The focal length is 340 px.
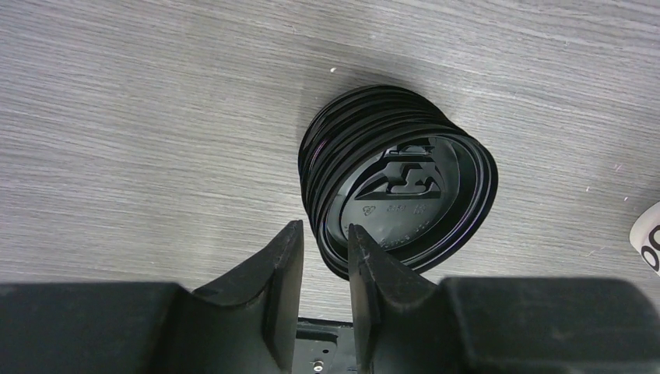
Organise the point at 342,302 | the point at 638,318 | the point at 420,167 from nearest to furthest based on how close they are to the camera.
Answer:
the point at 638,318
the point at 420,167
the point at 342,302

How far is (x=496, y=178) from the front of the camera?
0.160 meters

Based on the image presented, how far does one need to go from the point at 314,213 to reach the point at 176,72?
11.4 centimetres

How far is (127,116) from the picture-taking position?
199 millimetres

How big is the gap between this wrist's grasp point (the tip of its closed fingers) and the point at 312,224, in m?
0.010

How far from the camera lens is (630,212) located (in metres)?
0.255

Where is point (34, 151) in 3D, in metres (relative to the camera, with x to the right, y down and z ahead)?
(-0.185, -0.024, 0.208)

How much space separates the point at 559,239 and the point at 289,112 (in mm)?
235

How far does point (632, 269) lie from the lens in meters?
0.290

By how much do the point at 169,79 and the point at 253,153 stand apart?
6.3cm

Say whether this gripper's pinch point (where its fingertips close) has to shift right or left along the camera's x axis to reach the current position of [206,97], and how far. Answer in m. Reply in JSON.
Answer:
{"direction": "left", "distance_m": 0.069}

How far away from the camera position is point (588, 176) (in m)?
0.236

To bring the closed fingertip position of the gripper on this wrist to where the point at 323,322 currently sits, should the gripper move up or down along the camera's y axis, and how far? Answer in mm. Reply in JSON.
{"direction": "down", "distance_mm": 106}

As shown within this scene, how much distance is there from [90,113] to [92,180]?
0.158ft

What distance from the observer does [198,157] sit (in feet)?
0.706

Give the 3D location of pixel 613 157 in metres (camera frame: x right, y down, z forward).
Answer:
(0.195, -0.022, 0.228)

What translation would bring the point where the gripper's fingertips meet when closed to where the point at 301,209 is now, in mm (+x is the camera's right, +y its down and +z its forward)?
(-18, -4, 90)

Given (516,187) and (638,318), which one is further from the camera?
(516,187)

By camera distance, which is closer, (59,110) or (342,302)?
(59,110)

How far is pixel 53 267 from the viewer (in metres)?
0.260

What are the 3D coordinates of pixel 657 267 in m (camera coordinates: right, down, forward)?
(0.240, 0.058, 0.245)

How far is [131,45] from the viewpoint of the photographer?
7.03 inches

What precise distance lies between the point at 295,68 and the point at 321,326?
0.230m

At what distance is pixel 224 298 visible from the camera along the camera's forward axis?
0.068m

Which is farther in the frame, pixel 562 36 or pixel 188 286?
pixel 188 286

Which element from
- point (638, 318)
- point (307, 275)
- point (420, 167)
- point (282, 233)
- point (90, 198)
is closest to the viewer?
point (638, 318)

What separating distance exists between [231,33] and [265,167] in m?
0.082
